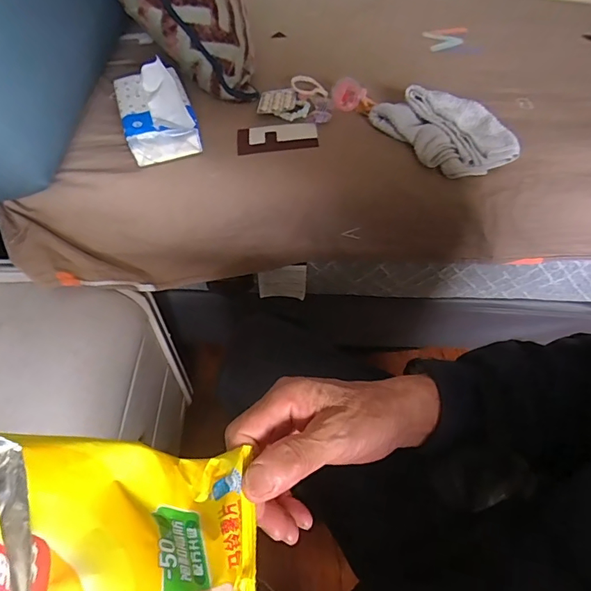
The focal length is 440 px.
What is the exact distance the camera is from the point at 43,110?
0.536 m

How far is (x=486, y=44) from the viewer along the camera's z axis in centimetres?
80.5

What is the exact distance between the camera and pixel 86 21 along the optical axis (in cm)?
59.6

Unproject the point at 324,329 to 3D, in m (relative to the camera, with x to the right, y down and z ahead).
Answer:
(0.055, 0.064, 0.834)

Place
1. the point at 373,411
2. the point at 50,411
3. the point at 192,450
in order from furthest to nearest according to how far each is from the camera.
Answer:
the point at 192,450, the point at 50,411, the point at 373,411

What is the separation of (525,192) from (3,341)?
692mm

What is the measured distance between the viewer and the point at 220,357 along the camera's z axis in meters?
0.930

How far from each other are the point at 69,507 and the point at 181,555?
0.057m

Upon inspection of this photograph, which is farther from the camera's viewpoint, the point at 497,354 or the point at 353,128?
the point at 353,128

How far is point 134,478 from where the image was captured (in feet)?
0.703

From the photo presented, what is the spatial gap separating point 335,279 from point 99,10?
51.2 centimetres

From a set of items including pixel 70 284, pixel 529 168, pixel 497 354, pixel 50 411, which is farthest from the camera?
pixel 529 168

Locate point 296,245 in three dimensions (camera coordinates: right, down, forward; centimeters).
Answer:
(0.2, -7.4, 64.7)

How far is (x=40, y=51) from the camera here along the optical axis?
0.536 m

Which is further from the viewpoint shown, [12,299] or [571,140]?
[571,140]

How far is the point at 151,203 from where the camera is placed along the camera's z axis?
58.6cm

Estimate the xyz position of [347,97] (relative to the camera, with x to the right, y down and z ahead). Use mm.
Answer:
(79, -300, 660)

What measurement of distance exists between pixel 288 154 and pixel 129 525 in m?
0.509

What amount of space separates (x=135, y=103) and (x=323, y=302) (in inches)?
16.62

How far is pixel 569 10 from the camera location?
3.012 feet

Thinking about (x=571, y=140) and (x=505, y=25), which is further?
(x=505, y=25)

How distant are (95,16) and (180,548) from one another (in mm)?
686

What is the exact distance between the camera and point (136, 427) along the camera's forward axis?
0.623 metres
